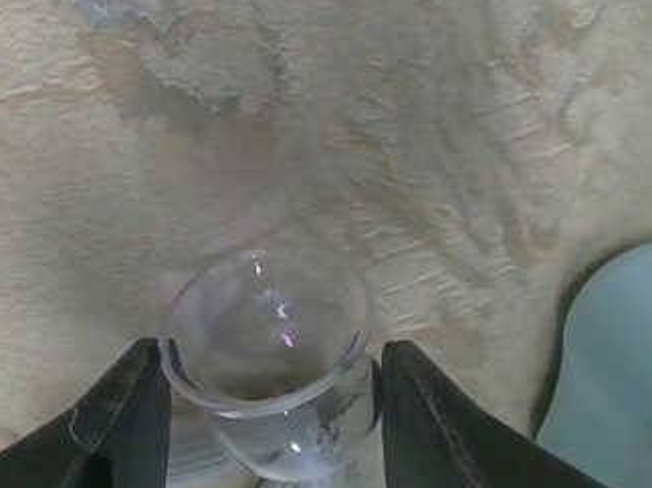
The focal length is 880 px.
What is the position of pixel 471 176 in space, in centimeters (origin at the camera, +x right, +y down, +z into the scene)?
(2.6, -1.2, 15.8)

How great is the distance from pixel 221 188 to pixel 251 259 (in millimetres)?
16

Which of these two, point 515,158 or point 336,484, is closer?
point 515,158

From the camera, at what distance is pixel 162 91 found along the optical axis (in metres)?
0.129

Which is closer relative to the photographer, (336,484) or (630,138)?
(630,138)

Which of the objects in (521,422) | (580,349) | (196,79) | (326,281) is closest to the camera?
(196,79)

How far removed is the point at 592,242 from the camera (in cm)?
17.8

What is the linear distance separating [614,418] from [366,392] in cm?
4.7

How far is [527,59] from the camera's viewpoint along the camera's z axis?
0.148m

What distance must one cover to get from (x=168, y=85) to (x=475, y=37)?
50 mm

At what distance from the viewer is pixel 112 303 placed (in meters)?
0.147

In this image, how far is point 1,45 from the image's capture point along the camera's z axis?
117 millimetres

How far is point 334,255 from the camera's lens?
157 mm

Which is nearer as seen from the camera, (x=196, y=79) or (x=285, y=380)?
(x=196, y=79)

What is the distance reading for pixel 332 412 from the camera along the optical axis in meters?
0.161

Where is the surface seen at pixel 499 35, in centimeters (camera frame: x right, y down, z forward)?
(2.8, -3.4, 14.4)

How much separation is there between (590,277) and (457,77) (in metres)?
0.061

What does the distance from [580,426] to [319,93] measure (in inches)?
3.55

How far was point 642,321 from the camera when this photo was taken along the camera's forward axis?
16.3cm

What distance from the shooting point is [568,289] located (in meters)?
0.183

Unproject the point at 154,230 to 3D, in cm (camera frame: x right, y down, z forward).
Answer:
(-2.8, -0.2, 14.2)

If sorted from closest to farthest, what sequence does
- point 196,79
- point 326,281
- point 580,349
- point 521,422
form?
point 196,79, point 326,281, point 580,349, point 521,422
